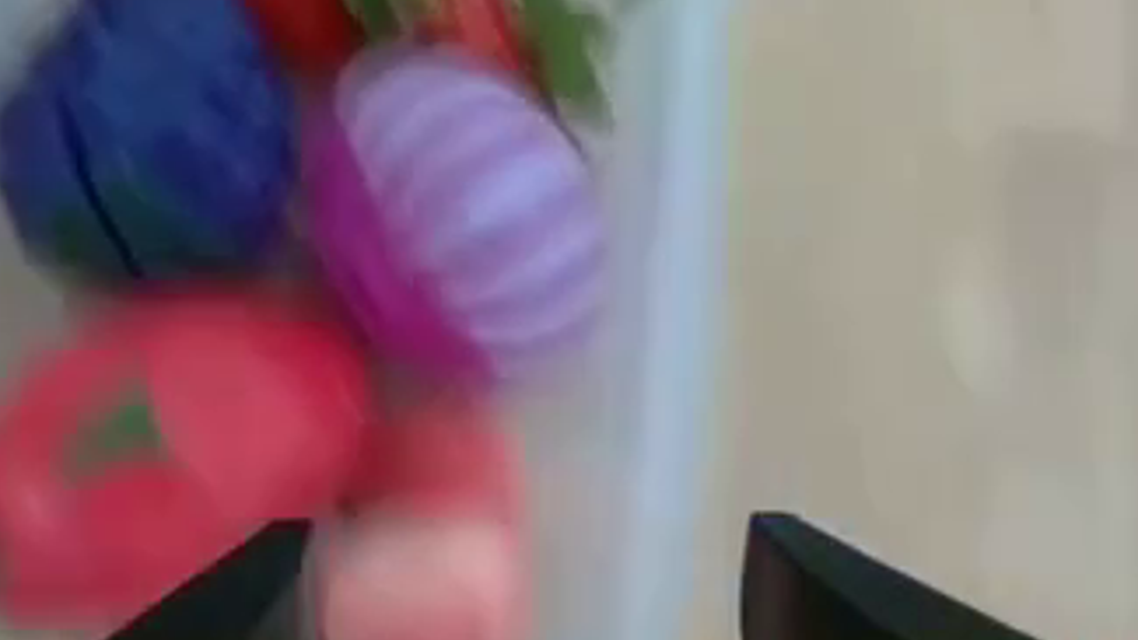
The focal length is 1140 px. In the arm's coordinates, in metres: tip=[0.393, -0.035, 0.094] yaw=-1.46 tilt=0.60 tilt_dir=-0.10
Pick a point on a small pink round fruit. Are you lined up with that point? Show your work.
Small pink round fruit: pixel (425, 575)
Going straight down, the gripper lands at: (431, 585)
Offset right in the picture ~ -0.001 m
Offset up in the picture ~ 0.001 m
Picture right, in the arm's axes = (cos(yaw), sin(yaw)) = (cos(-1.46), sin(-1.46)) = (0.111, -0.994)
Picture up, in the arm's axes = (-sin(yaw), cos(yaw)) = (0.994, 0.111)
Move = offset right * picture right + offset up * picture up = -0.001 * (0.111, -0.994) + 0.001 * (0.994, 0.111) = (0.001, 0.001) m
New position = tip + move = (0.393, -0.035) + (0.001, 0.001) = (0.394, -0.034) m
Distance to move = sqrt(0.001**2 + 0.001**2) = 0.001 m
Lined up (within 0.02 m)? 0.001 < 0.02, so yes
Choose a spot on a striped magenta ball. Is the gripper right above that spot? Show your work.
Striped magenta ball: pixel (456, 225)
Going straight down, the gripper lands at: (431, 585)
Offset right in the picture ~ 0.003 m
Offset up in the picture ~ 0.052 m
Picture right, in the arm's axes = (cos(yaw), sin(yaw)) = (cos(-1.46), sin(-1.46)) = (0.111, -0.994)
Picture up, in the arm's axes = (-sin(yaw), cos(yaw)) = (0.994, 0.111)
Move = offset right * picture right + offset up * picture up = 0.003 * (0.111, -0.994) + 0.052 * (0.994, 0.111) = (0.052, 0.003) m
New position = tip + move = (0.393, -0.035) + (0.052, 0.003) = (0.445, -0.032) m
Distance to move = sqrt(0.052**2 + 0.003**2) = 0.052 m
Lined up (within 0.02 m)? 0.052 >= 0.02, so no
